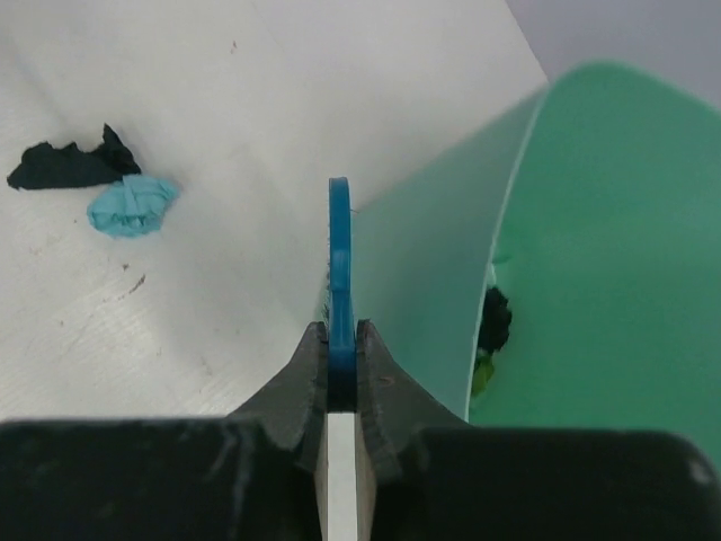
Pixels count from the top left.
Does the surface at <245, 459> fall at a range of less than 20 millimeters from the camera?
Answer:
No.
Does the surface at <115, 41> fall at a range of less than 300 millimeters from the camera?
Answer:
No.
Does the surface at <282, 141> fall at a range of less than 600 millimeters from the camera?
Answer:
Yes.
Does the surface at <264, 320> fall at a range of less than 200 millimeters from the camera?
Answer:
No.
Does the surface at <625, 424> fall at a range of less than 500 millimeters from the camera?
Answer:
Yes.
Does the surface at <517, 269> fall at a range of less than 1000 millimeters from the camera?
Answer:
Yes.
